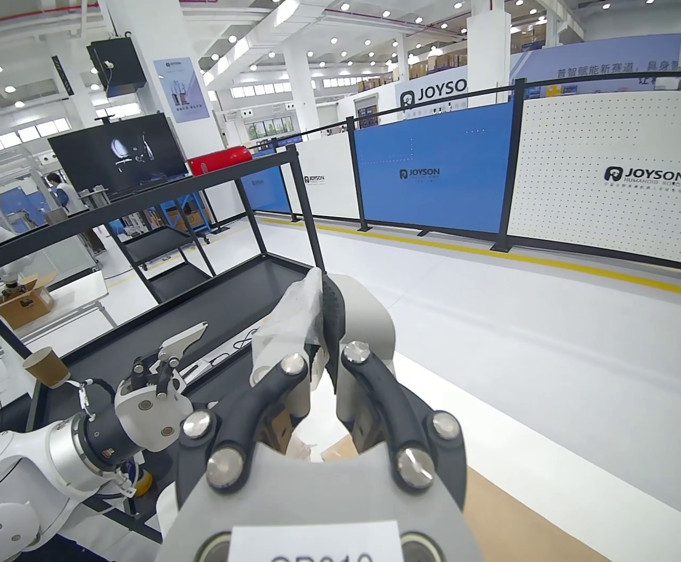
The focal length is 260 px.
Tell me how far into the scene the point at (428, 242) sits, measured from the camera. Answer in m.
~2.43 metres.
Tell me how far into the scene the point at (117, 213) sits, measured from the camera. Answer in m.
~0.44 metres.
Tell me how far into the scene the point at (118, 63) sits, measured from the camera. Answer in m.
~2.27 metres.
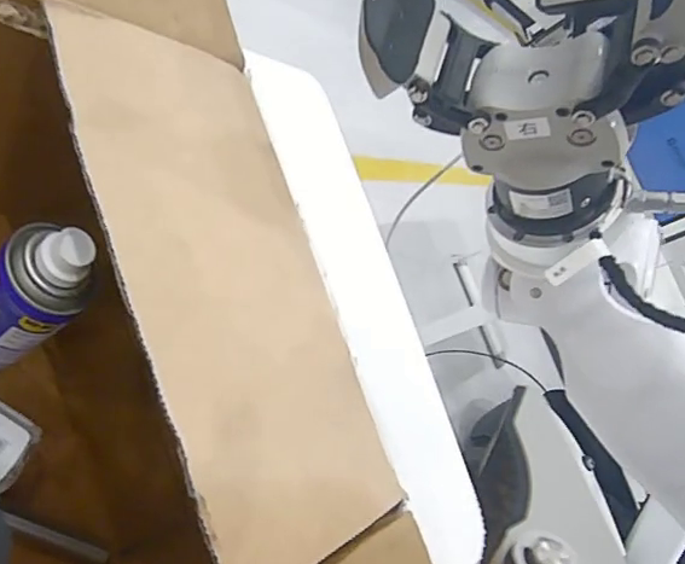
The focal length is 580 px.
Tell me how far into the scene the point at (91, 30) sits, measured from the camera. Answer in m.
~0.23 metres.
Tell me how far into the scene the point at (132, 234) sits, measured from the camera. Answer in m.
~0.20 metres.
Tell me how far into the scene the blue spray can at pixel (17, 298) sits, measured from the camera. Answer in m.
~0.22 metres.
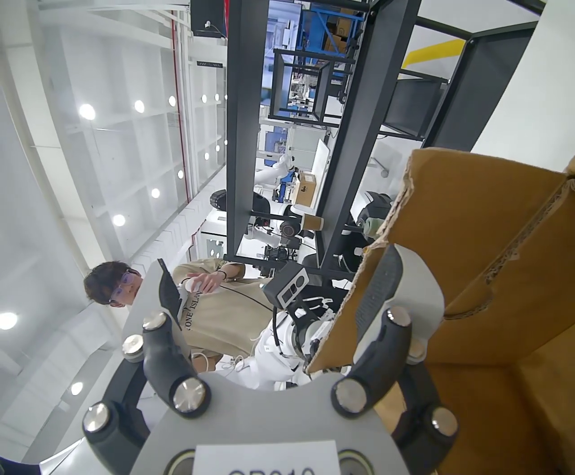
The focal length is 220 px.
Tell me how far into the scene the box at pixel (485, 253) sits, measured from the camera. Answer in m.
~0.15 metres.
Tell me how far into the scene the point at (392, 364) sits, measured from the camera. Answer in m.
~0.06 metres.
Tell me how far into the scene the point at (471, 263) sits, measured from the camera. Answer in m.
~0.16 metres.
